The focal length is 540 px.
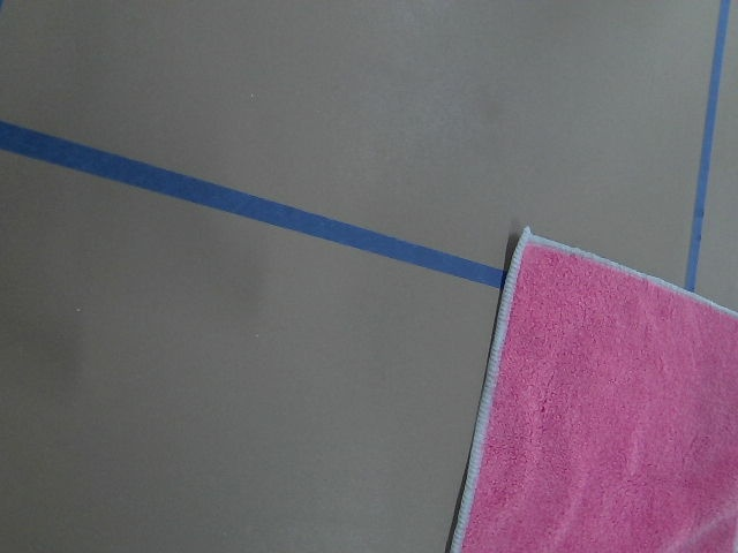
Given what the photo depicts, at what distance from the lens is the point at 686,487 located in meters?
0.347

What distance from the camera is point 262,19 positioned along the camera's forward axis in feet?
0.778

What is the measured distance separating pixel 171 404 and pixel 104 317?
4.4 centimetres

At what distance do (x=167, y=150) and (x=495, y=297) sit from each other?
0.583 feet

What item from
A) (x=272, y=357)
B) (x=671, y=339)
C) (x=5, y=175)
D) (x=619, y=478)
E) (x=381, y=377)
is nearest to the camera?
(x=5, y=175)

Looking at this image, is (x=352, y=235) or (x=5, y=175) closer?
(x=5, y=175)

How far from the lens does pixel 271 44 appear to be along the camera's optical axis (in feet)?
0.783

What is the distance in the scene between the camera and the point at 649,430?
1.095 feet

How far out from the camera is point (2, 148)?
0.642 feet

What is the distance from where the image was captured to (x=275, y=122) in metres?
0.239

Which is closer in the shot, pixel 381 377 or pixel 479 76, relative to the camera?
pixel 381 377

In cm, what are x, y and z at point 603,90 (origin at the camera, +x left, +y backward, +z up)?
(-14.3, -32.5, 11.5)

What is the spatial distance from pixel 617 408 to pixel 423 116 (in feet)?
0.683

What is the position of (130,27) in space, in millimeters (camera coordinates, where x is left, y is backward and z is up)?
(96, -214, 101)

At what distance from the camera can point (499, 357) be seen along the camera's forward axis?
288 mm

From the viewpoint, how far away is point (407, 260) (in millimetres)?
267

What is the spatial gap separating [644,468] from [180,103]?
0.332 metres

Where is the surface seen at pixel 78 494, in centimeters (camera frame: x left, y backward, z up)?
(11.2, -20.5, -8.3)

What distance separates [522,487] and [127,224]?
0.237 m

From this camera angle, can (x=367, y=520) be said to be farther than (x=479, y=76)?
No

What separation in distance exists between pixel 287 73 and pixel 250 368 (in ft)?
0.436

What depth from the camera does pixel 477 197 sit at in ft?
0.936

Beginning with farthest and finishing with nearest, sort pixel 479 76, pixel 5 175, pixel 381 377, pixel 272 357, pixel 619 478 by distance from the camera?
pixel 619 478, pixel 479 76, pixel 381 377, pixel 272 357, pixel 5 175
